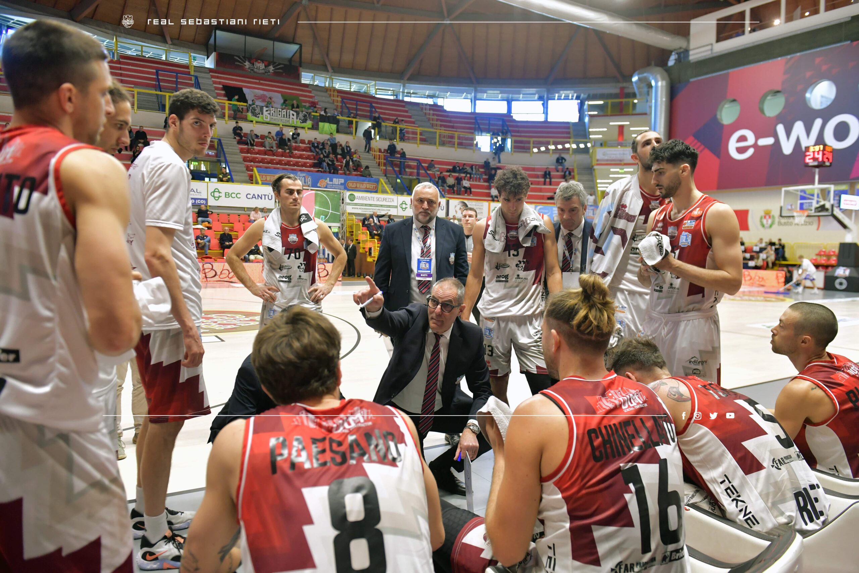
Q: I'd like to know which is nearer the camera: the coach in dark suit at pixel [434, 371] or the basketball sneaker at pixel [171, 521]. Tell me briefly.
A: The basketball sneaker.
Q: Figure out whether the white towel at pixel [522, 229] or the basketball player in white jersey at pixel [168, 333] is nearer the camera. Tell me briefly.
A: The basketball player in white jersey, I think.
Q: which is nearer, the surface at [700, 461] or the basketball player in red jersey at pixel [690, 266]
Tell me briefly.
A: The closer one is the surface at [700, 461].
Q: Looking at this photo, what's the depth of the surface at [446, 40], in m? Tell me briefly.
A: The depth is 2.87m.
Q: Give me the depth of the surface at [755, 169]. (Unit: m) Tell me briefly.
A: Its depth is about 3.18m.
